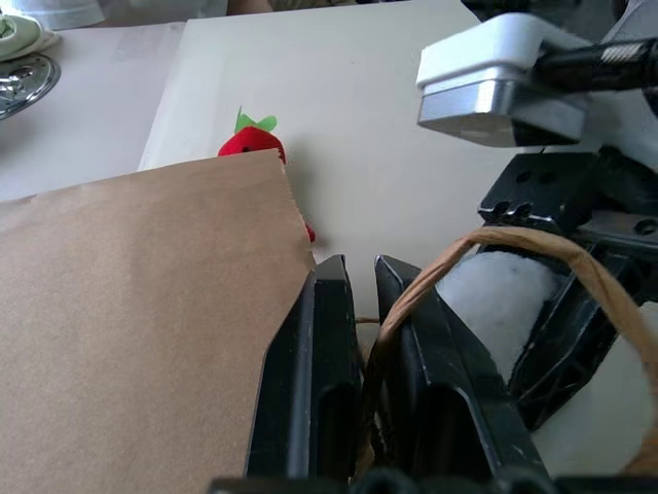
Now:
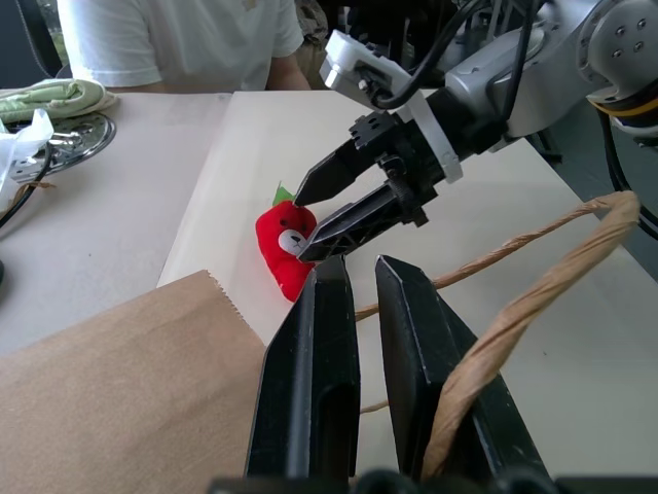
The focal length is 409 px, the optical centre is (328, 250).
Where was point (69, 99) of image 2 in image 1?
[1, 38]
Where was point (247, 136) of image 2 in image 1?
[205, 66]
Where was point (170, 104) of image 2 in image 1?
[118, 39]
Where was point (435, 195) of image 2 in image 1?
moved
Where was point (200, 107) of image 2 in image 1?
[152, 40]
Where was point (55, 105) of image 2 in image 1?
out of view
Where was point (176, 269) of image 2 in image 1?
hidden
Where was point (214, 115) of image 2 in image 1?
[167, 47]
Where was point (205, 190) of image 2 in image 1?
[163, 127]
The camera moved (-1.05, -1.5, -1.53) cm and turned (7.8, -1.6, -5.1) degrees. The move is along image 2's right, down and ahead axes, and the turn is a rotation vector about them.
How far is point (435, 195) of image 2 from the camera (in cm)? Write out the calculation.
Match in image 1: it moved, so can't triangulate
Estimated depth ≈ 25.5 cm
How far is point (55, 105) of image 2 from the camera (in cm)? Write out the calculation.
Match in image 1: out of view, so can't triangulate
Estimated depth ≈ 51.1 cm
